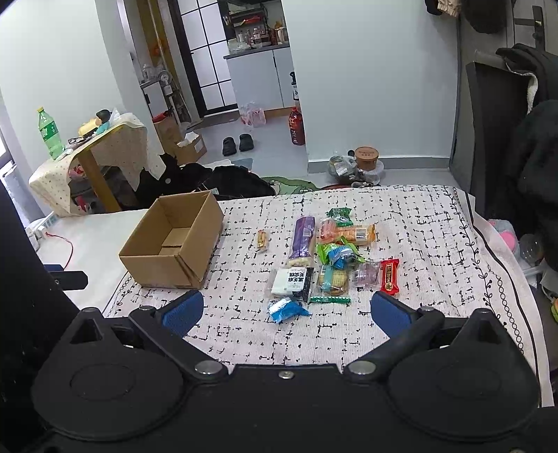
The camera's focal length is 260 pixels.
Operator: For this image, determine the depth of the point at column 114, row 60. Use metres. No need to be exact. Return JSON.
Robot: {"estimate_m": 1.24}
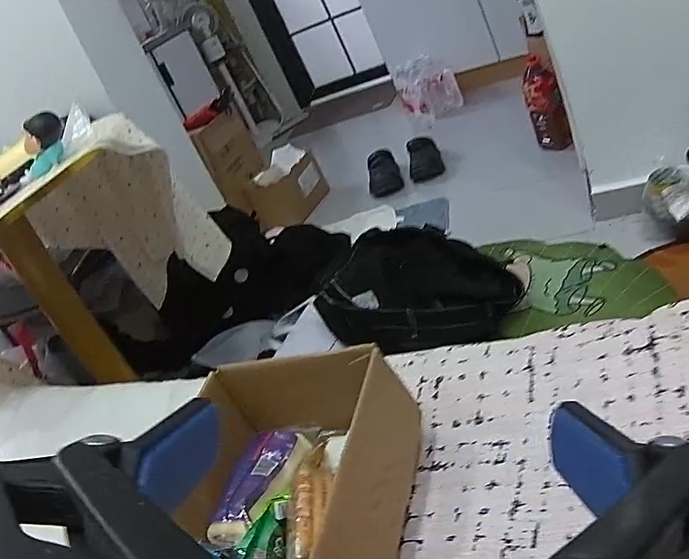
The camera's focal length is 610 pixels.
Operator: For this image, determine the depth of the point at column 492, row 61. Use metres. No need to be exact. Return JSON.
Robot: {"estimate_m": 2.39}
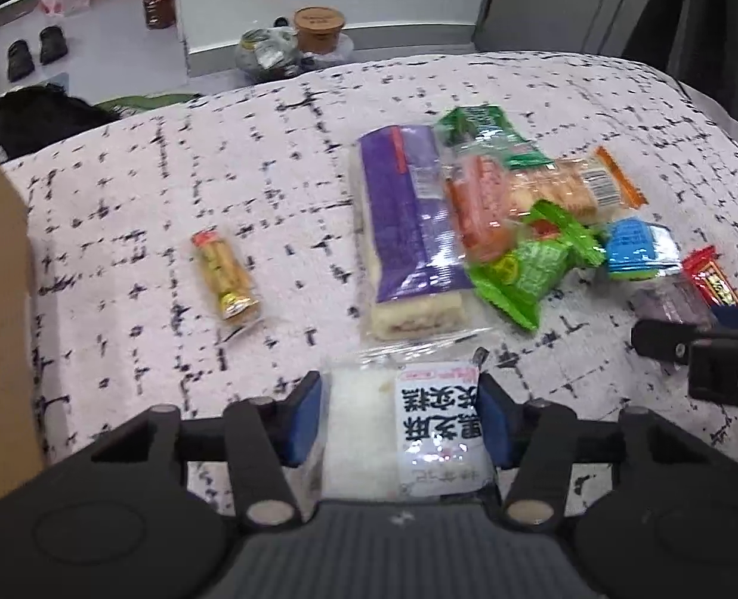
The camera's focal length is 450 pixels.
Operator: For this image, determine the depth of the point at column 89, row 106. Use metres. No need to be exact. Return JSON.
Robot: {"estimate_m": 0.79}
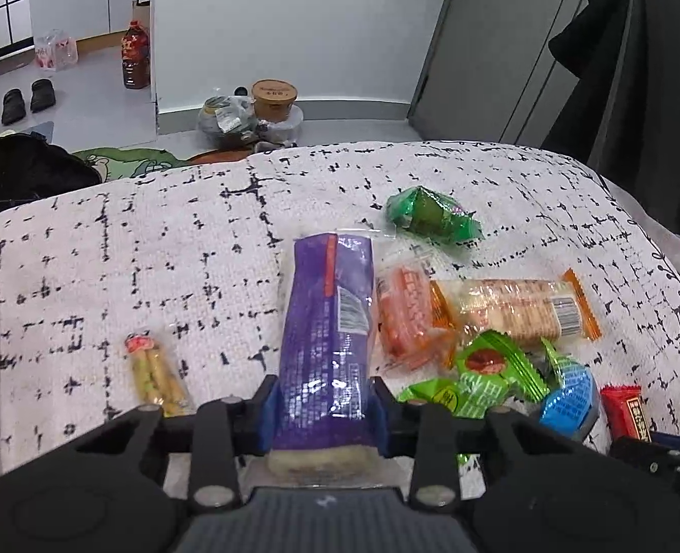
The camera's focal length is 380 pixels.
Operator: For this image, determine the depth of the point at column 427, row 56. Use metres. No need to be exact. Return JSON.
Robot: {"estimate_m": 1.20}
